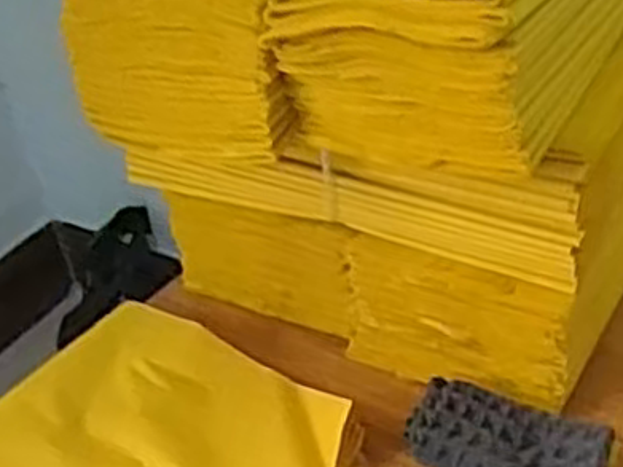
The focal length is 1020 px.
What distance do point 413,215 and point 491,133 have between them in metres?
0.108

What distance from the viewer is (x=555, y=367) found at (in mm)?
564

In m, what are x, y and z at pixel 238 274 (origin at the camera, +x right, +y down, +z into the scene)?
(-0.048, 0.027, 0.686)

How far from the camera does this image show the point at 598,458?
1.748ft

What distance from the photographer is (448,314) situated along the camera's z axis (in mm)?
595

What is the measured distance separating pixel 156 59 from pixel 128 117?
0.161 ft

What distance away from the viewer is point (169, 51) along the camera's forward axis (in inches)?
22.22

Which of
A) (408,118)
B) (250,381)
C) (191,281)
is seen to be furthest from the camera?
(191,281)

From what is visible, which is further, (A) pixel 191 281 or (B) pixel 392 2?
(A) pixel 191 281

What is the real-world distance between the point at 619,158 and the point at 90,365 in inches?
13.79

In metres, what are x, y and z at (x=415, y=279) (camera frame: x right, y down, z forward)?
(0.061, 0.027, 0.595)

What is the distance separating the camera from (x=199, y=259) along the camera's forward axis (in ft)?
2.309

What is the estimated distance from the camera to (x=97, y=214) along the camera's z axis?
1.445 meters

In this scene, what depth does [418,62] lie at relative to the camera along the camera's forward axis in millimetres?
481

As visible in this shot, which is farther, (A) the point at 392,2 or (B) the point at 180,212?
(B) the point at 180,212

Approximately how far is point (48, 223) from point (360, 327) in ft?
2.771

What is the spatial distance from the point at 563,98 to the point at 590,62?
3.4 cm

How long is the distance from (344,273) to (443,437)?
0.402ft

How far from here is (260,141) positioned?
556mm

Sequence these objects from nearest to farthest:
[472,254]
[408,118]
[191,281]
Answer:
[408,118] → [472,254] → [191,281]

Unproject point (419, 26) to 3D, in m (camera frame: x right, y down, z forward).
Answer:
(0.050, -0.096, 0.468)

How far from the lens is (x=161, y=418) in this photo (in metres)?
0.623

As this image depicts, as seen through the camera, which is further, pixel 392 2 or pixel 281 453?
pixel 281 453
